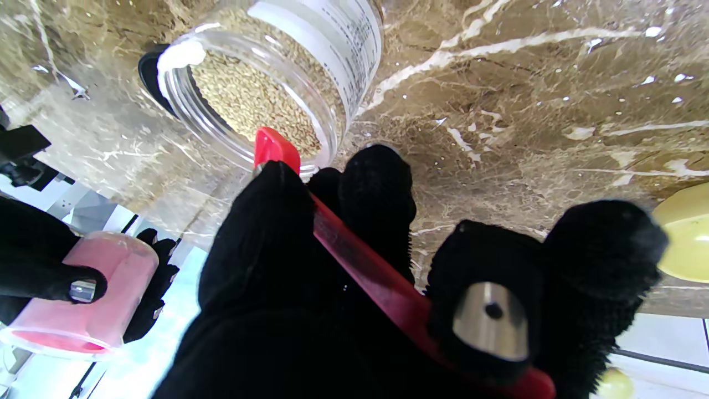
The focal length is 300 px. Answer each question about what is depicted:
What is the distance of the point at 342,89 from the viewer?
13.4 centimetres

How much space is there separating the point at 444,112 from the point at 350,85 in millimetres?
96

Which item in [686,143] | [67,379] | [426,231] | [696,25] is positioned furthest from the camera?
[67,379]

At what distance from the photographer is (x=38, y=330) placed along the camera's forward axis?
18.1cm

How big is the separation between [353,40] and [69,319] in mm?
236

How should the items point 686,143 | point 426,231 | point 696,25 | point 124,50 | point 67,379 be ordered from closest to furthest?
1. point 696,25
2. point 686,143
3. point 124,50
4. point 426,231
5. point 67,379

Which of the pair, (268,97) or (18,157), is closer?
(268,97)

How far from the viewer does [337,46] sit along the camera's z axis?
0.132 metres

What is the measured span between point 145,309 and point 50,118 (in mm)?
376

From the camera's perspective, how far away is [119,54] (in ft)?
0.859

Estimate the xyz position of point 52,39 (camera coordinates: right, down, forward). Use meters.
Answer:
(-0.284, -0.152, 0.274)

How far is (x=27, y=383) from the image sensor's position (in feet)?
6.529

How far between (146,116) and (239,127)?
236mm

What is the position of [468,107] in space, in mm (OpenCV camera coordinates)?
(73, -64, 202)

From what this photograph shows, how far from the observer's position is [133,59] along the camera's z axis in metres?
0.262

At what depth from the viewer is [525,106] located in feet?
0.618

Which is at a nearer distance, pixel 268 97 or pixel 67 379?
pixel 268 97

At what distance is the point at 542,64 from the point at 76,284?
299 millimetres

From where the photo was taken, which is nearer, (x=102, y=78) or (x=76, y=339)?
(x=76, y=339)

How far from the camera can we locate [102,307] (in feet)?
0.649

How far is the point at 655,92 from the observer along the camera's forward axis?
15.8cm

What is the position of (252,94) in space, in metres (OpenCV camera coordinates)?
(-0.053, -0.055, 0.151)

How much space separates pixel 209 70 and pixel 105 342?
18.7 cm
